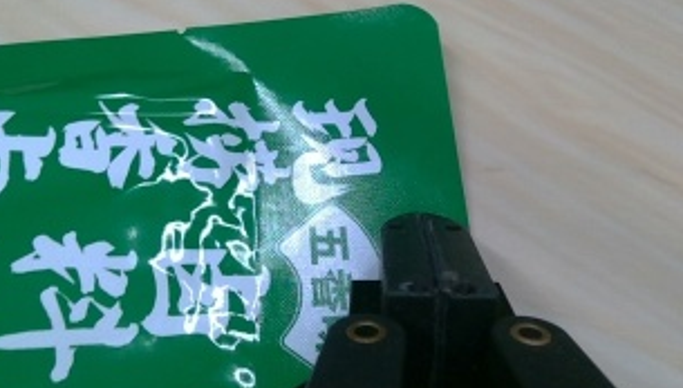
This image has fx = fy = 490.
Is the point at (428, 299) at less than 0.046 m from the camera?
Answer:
no
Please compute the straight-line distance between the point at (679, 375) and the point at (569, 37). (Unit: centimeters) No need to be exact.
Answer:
approximately 10 cm
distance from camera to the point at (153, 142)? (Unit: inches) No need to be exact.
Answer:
approximately 5 in
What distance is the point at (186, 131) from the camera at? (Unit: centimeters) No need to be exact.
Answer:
approximately 13 cm
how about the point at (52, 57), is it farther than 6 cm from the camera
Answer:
yes
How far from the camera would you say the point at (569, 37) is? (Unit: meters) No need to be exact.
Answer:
approximately 0.15 m
